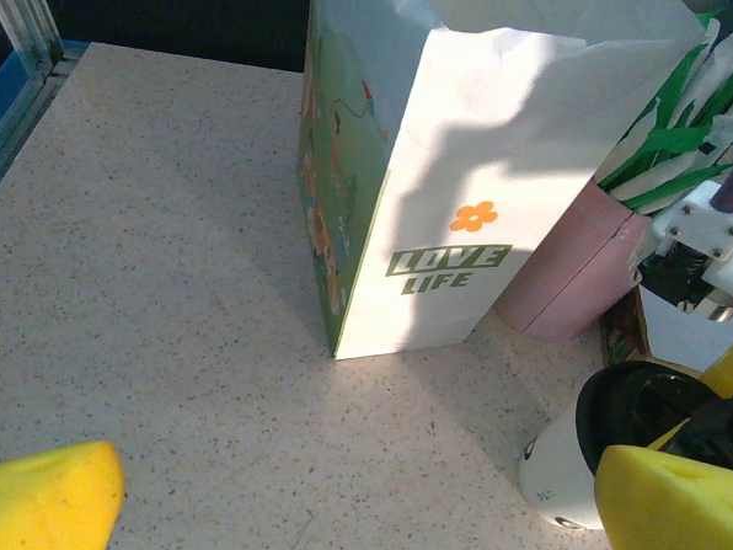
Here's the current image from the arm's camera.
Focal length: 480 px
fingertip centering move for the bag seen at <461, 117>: right by 1.6 inches; up by 2.0 inches
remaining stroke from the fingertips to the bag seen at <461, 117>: 5.1 inches
